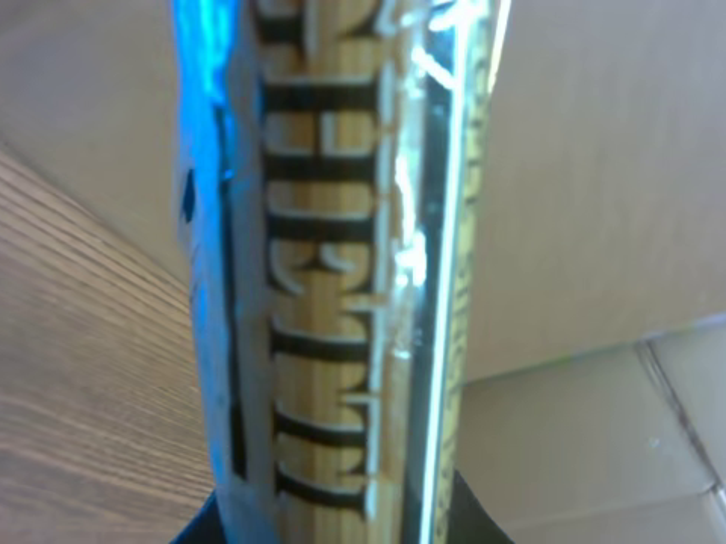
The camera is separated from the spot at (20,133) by 9.6in.
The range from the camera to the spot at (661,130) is 13.5in.
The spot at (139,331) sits 11.2in from the camera.
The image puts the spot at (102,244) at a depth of 10.9in.
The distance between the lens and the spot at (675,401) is 27.1in.
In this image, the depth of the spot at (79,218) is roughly 10.5in.
